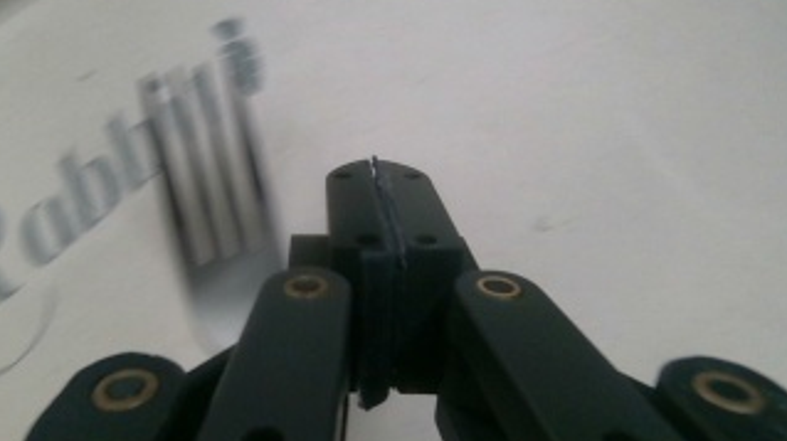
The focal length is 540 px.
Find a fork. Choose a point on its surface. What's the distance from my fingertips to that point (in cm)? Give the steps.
Where the fingertips would meet: pixel (359, 235), depth ≈ 10.8 cm
Fork: pixel (218, 205), depth ≈ 12.5 cm
Ahead = object depth − fingertip depth = 12.5 − 10.8 = 1.7 cm
Right of the fingertips ≈ -3.2 cm
Down from the fingertips ≈ -0.8 cm
Straight-line distance = √(ahead² + right² + down²) = √(1.7² + (-3.2)² + (-0.8)²) = 3.7 cm
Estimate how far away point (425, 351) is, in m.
0.088
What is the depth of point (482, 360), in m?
0.071
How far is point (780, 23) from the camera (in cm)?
16.9
